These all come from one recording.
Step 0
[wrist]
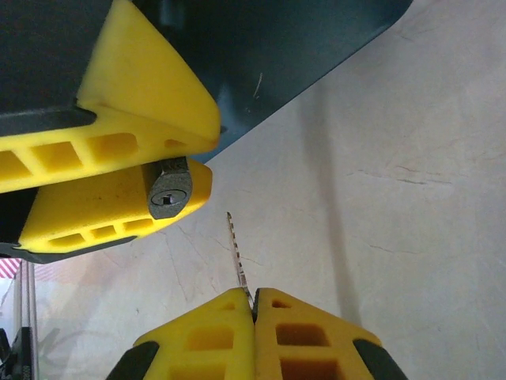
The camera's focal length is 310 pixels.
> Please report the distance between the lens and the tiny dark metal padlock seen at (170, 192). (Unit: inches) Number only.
3.6
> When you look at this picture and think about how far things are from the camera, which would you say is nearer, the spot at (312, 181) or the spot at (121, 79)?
spot at (121, 79)
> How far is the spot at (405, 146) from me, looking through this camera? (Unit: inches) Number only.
4.8
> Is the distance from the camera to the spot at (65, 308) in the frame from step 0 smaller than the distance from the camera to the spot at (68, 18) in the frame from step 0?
no
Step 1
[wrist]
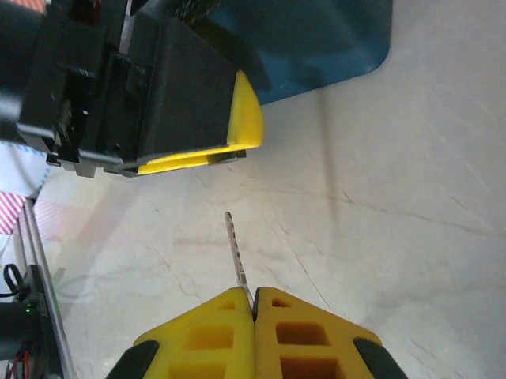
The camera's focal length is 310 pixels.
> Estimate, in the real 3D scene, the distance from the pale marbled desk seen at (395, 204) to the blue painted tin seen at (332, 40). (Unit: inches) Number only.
3.1
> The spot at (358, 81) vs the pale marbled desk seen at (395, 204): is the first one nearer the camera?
no
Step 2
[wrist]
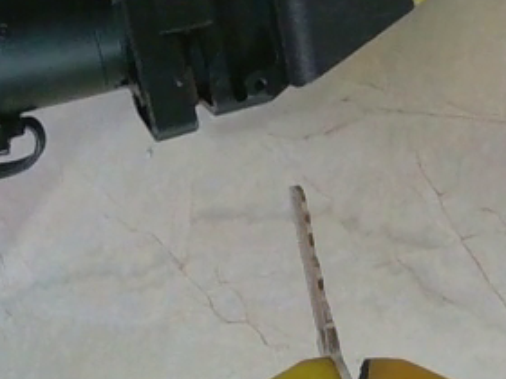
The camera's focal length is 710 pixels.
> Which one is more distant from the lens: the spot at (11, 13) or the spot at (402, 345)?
spot at (402, 345)
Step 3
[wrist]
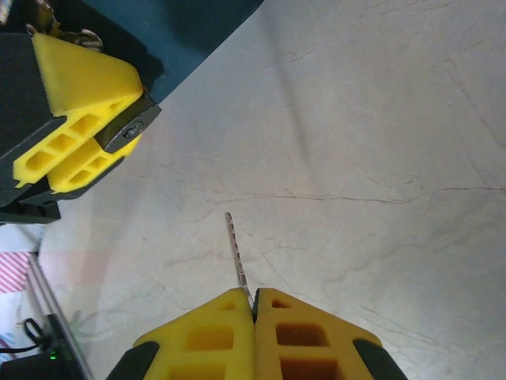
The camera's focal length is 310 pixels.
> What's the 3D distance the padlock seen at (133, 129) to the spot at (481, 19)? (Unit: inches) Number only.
5.8
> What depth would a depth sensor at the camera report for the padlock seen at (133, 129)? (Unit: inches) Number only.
5.6
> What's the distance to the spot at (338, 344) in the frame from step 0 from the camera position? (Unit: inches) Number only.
2.4
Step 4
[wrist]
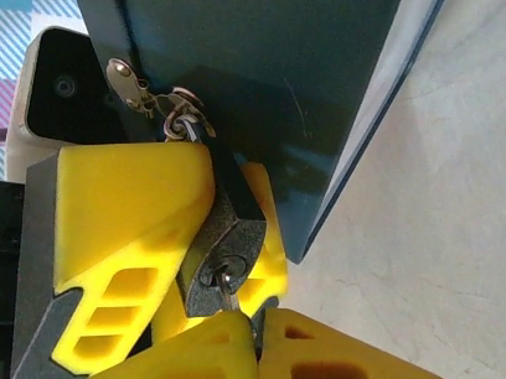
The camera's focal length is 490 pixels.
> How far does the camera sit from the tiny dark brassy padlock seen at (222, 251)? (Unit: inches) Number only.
4.1
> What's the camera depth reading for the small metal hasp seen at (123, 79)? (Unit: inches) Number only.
5.4
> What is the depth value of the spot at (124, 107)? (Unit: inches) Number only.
6.0
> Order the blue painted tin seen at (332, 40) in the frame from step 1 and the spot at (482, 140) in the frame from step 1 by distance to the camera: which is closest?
spot at (482, 140) in the frame from step 1
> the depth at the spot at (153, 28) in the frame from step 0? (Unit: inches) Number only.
3.0
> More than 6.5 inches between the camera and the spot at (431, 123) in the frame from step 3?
no
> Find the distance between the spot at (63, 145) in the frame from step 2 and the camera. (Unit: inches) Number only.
13.6
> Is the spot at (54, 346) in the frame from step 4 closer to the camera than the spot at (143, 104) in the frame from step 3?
yes
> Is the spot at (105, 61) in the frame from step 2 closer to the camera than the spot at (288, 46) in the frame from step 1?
no
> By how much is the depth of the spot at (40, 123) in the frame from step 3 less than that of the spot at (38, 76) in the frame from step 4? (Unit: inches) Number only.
2.4
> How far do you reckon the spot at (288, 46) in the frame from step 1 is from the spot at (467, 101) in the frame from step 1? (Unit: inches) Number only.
3.2
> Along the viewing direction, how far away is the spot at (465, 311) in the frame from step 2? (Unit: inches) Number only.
7.3
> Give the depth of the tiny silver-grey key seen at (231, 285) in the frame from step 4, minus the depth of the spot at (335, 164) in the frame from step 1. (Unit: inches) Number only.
-2.0
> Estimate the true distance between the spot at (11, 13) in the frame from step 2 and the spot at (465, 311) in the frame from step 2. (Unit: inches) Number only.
5.2
